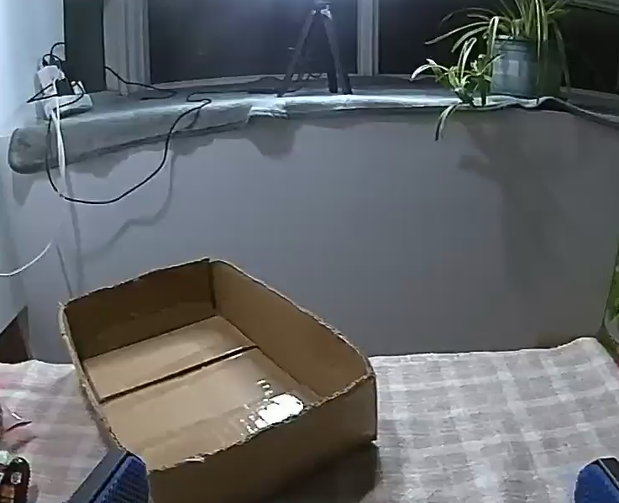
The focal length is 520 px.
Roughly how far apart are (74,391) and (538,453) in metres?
0.383

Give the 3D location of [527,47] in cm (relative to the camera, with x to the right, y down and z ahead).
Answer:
(32.2, -32.1, 69.7)

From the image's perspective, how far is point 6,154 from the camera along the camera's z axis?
77.1 cm

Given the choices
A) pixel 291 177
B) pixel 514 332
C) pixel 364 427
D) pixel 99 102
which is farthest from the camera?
pixel 99 102

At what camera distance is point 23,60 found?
2.717ft

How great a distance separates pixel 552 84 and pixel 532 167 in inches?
5.71

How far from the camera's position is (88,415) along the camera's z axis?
38.1 cm

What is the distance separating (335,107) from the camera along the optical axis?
2.494 ft

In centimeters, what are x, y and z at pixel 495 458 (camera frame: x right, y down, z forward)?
(12.6, 14.1, 31.7)

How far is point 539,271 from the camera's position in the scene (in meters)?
0.857

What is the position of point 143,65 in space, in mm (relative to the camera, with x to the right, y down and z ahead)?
(-511, -574, 1452)

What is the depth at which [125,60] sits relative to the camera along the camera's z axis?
140.9 cm

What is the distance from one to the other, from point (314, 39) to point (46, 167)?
484 millimetres

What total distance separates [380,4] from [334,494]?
1.420 metres

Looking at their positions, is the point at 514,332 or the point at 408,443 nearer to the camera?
the point at 408,443

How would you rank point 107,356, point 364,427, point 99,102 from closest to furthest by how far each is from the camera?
point 364,427 < point 107,356 < point 99,102

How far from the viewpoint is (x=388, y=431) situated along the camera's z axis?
0.354 m

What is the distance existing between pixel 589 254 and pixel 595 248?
0.017 meters

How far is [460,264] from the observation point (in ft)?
2.785

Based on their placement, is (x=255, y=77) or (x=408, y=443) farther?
(x=255, y=77)

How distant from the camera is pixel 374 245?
83.6 centimetres

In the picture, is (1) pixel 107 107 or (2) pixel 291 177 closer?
(2) pixel 291 177

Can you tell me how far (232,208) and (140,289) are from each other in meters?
0.352
